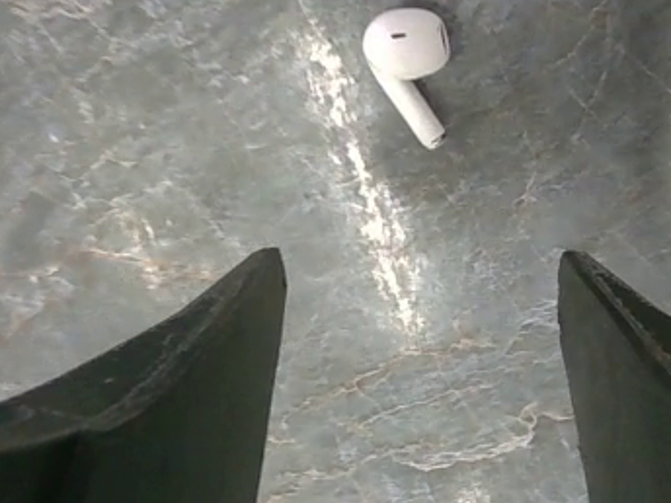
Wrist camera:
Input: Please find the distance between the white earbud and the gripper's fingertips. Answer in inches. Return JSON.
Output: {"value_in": 1.9}
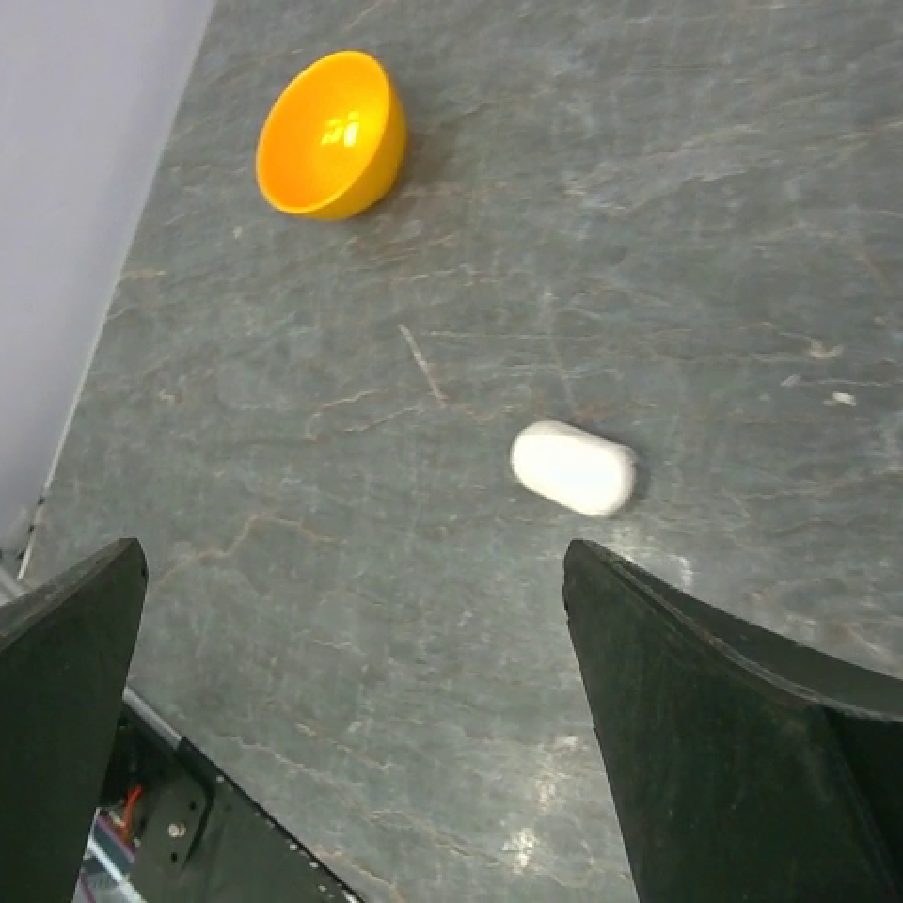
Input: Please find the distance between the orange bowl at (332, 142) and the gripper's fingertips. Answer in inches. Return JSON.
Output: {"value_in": 17.4}
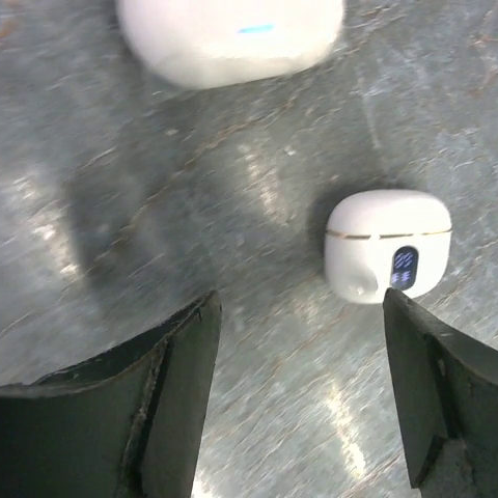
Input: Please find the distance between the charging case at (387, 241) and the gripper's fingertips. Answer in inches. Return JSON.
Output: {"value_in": 1.5}
